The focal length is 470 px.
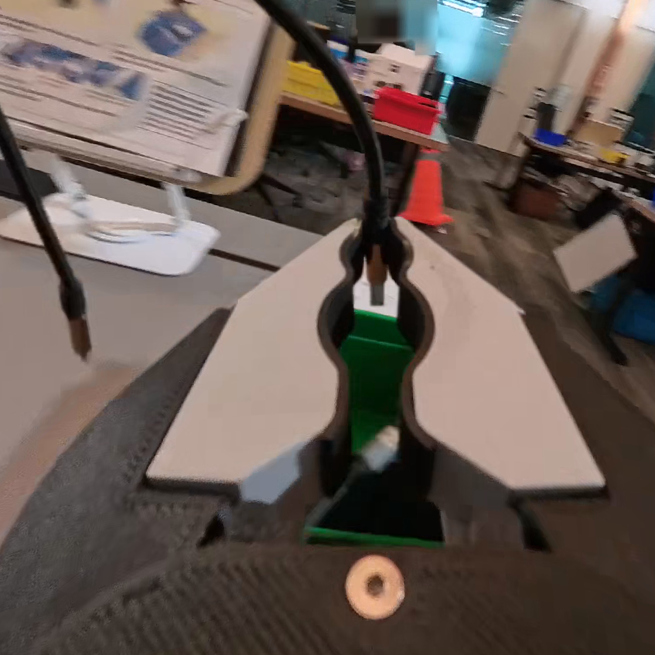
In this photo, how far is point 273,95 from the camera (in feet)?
1.671

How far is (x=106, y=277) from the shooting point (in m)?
0.562

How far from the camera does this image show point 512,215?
160.27 inches

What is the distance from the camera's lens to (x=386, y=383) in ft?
1.503

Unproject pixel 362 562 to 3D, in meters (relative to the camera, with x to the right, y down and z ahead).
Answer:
(0.005, 0.025, 0.056)

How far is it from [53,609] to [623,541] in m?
0.066

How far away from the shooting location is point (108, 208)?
0.696 m

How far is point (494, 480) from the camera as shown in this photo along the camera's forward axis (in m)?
0.066

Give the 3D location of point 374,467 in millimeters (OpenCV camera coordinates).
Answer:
(32, 84, 309)

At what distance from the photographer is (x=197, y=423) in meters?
0.077

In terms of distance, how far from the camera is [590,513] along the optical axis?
0.061 m

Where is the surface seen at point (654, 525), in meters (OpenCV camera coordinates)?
(0.042, 0.024, 0.059)

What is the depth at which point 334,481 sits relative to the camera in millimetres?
81
